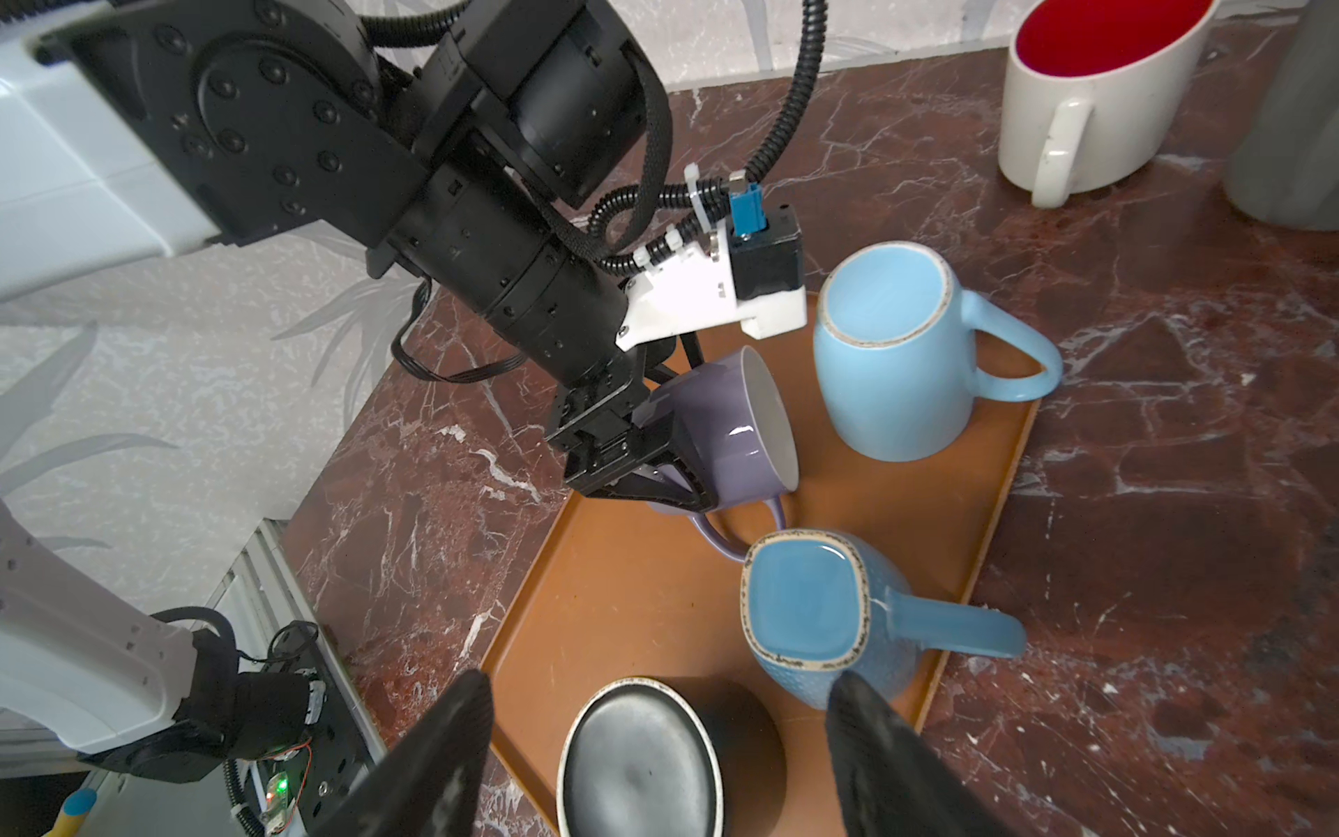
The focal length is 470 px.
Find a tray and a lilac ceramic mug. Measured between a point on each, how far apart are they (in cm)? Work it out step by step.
Tray: pixel (625, 605), depth ≈ 33.8 cm
Lilac ceramic mug: pixel (727, 405), depth ≈ 25.6 cm
Offset across the image ≈ 14.5 cm
Depth offset = 33.8 − 25.6 = 8.2 cm
Distance = √(offset across the image² + depth offset²) = √(14.5² + 8.2²) = 16.7 cm
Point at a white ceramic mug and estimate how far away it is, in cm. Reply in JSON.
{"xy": [1090, 146], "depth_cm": 27.1}
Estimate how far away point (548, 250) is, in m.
0.209
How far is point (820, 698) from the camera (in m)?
0.185
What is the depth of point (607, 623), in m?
0.339
